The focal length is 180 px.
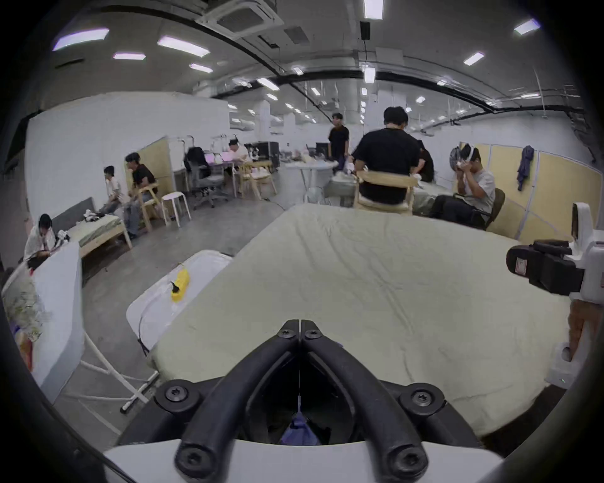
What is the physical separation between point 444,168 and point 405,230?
11.206ft

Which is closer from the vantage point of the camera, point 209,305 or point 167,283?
point 209,305

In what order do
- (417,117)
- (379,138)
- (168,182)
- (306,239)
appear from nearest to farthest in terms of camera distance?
(306,239) → (379,138) → (168,182) → (417,117)

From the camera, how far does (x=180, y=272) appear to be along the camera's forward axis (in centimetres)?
74.3

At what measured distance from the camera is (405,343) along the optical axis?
32.4cm

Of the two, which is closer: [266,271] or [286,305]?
[286,305]

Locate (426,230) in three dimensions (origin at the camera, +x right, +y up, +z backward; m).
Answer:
(0.681, 0.069, -0.833)

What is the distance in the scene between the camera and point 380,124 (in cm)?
498.3

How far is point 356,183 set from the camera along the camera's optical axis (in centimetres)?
148.9

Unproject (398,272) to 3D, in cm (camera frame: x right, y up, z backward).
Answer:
(32.3, -10.2, -54.4)

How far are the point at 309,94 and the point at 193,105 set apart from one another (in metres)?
5.216

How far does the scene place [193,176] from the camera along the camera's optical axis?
2555 millimetres

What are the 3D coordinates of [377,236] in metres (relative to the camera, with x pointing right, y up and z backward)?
(0.341, 0.027, -0.771)

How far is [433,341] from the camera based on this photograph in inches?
12.31

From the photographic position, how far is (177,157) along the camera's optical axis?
10.346ft

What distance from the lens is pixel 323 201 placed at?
203.7 cm

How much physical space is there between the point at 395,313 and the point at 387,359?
0.455ft

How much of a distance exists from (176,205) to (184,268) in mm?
2055

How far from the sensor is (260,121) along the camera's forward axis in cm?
659.8

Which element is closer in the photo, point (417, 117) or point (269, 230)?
point (269, 230)

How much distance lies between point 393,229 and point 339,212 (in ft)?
1.094

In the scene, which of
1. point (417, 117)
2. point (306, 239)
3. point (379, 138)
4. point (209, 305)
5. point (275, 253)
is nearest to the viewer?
point (209, 305)

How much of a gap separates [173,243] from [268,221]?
120.6 cm
